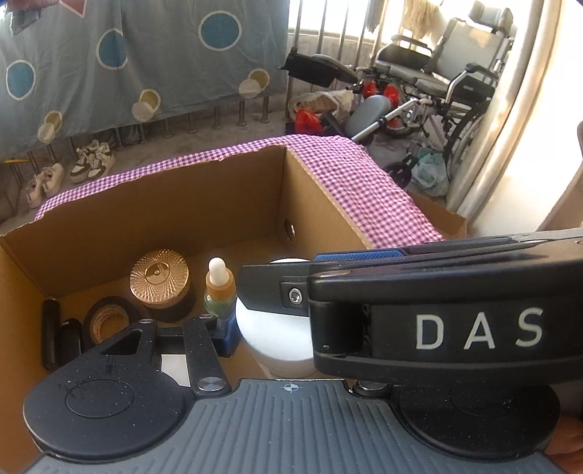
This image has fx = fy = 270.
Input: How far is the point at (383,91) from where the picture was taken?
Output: approximately 49.1 in
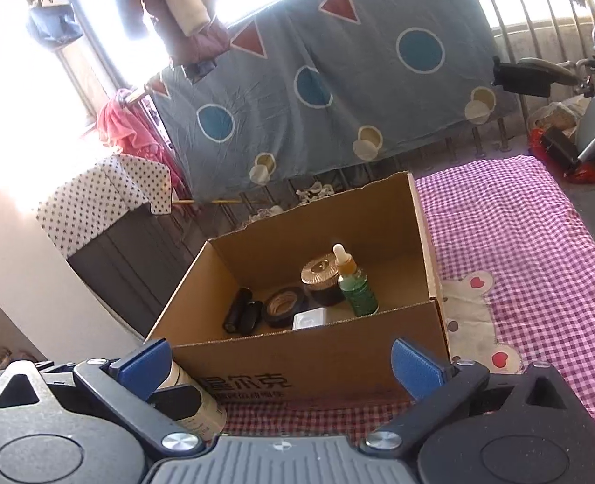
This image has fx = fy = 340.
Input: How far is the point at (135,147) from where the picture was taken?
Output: approximately 67.7 in
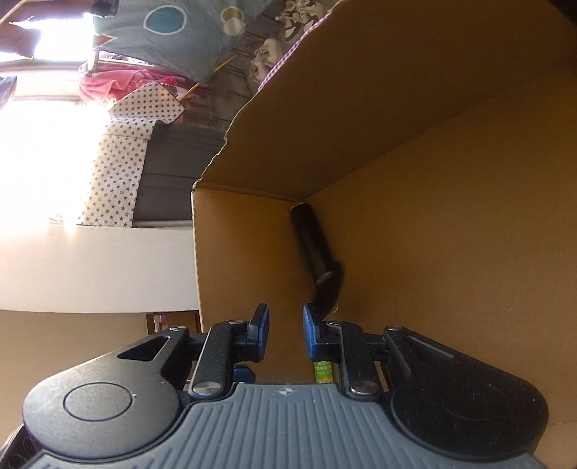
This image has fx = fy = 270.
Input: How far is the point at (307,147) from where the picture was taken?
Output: approximately 6.6 in
